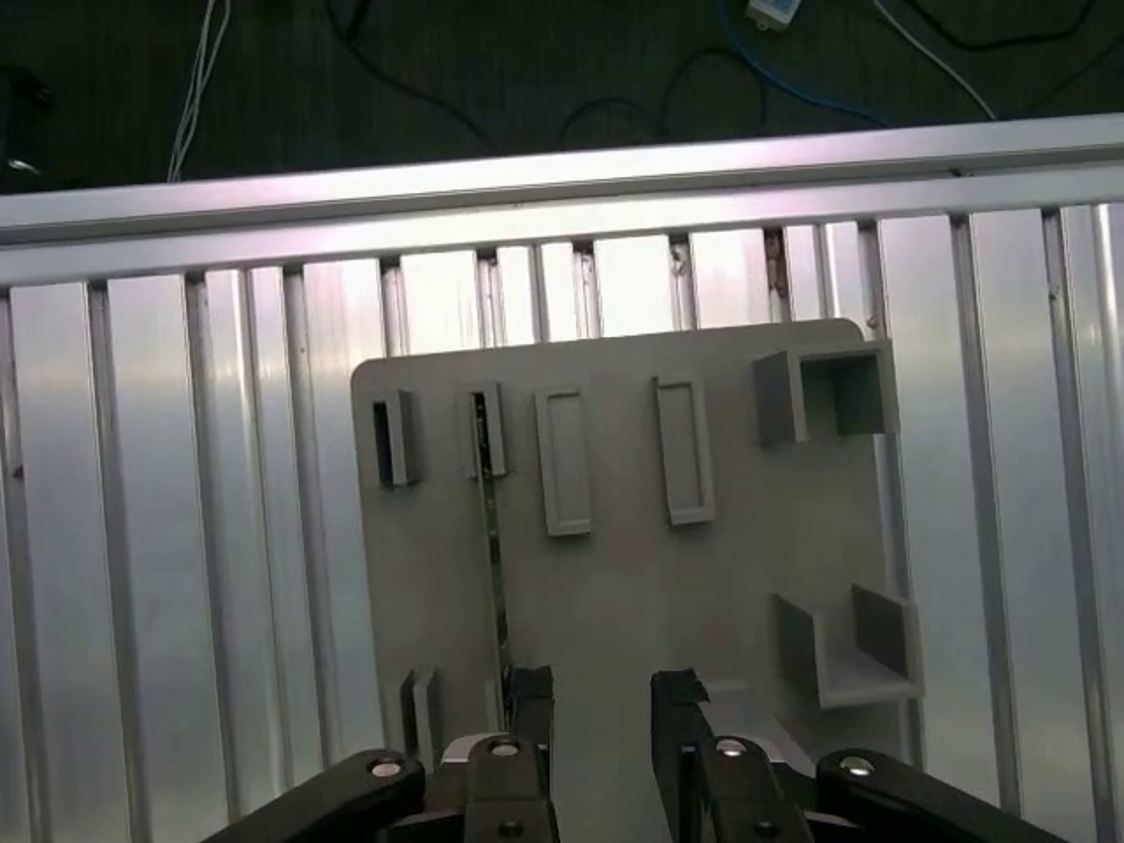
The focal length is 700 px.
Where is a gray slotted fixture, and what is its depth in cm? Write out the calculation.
Position in the image: (657, 536)
Edge pixels: (373, 612), (885, 566)
Span in the image = √((885 − 373)² + (612 − 566)²) = 514 px
Real span ≈ 20.6 cm
Depth = focal length × real span / span in the image = 700 × 20.6 / 514 = 28.1 cm
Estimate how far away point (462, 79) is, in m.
1.11
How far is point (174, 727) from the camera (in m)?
0.28
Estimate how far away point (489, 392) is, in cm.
25.4
